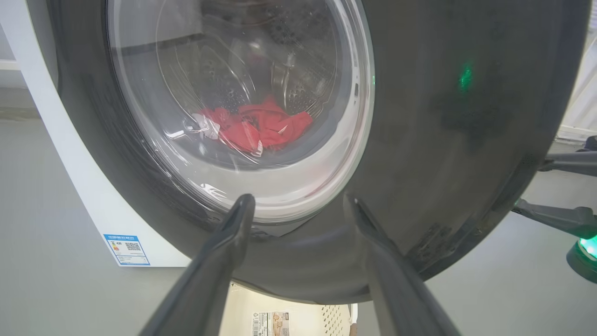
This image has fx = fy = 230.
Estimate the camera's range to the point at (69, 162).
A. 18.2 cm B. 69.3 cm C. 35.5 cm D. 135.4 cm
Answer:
C. 35.5 cm
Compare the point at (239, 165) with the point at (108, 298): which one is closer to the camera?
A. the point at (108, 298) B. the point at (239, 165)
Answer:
B. the point at (239, 165)
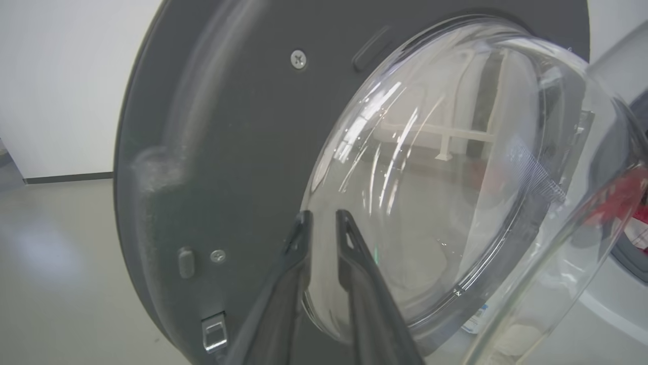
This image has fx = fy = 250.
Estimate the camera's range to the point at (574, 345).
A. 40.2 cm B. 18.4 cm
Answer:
A. 40.2 cm
